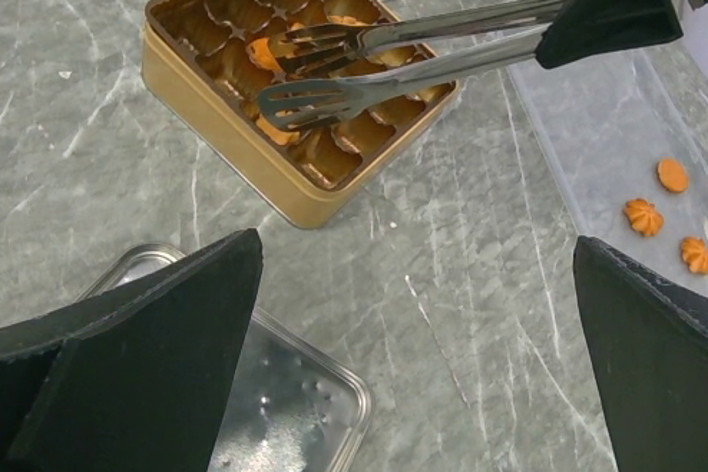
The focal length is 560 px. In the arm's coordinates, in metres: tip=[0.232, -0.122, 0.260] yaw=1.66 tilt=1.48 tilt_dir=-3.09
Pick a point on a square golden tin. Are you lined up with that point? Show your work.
Square golden tin: at (225, 141)
Going straight down, the gripper lands at: (245, 416)
Error right in the image ≈ -0.054 m
Error up in the image ≈ 0.171 m
Image right, in the arm's axes = (cos(yaw), sin(yaw)) = (cos(1.66), sin(1.66)) = (-0.089, 0.996)
Image up, in the arm's axes = (-sin(yaw), cos(yaw)) = (-0.996, -0.089)
Move = error right × image right + error up × image up = -0.054 × (-0.089, 0.996) + 0.171 × (-0.996, -0.089) = (-0.166, -0.069) m
Target = tip + move = (0.232, -0.122) + (-0.166, -0.069) = (0.066, -0.191) m
Distance to move = √((-0.166)² + (-0.069)²) = 0.180 m
Lined up (within 0.02 m)? 0.180 ≥ 0.02, so no
